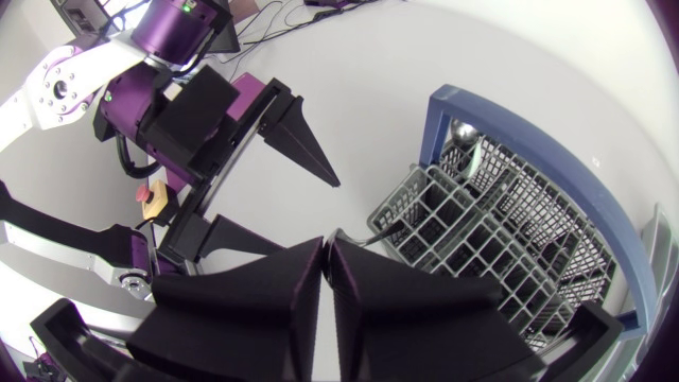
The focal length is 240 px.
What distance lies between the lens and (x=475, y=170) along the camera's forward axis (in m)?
0.18

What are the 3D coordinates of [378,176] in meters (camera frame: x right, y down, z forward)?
(0.069, -0.003, 0.341)

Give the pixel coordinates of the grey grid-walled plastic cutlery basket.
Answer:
[477,244]

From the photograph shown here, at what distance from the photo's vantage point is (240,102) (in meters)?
0.56

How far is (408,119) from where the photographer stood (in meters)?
0.37

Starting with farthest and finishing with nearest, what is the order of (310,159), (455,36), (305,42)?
1. (305,42)
2. (455,36)
3. (310,159)

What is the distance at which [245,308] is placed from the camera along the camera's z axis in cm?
3.7

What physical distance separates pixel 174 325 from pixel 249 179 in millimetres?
401

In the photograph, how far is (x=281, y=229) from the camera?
0.35 metres

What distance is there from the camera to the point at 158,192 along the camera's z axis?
1.357 ft

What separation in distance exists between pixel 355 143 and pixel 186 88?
30.9cm

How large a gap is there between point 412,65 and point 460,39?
17.3 centimetres

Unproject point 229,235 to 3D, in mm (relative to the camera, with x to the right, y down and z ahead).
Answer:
(-65, 36, 144)

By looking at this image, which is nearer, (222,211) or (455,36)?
(222,211)

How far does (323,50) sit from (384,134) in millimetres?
349

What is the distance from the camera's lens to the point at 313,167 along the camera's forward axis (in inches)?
7.81

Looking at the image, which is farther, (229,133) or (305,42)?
(305,42)

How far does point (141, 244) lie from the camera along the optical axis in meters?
0.24
